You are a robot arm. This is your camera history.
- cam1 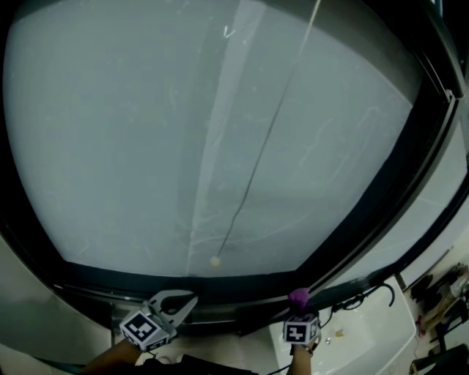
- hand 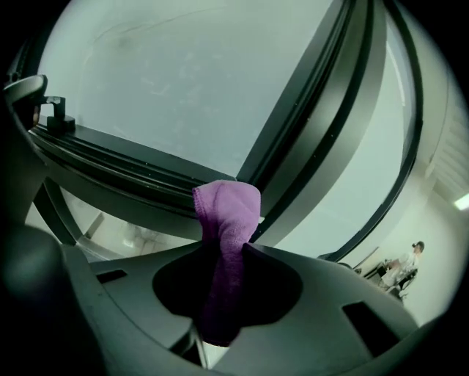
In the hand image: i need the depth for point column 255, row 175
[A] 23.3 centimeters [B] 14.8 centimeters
B
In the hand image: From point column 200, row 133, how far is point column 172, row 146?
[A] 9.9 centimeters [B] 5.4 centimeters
B
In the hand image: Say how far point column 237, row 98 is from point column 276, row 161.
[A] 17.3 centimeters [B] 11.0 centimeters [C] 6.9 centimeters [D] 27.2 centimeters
B
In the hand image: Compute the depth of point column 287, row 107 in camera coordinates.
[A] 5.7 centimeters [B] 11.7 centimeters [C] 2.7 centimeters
B
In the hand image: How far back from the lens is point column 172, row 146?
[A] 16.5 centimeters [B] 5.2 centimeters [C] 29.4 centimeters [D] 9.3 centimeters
A
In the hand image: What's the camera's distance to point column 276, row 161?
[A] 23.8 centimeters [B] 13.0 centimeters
B
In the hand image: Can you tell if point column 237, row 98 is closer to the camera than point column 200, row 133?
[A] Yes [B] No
A
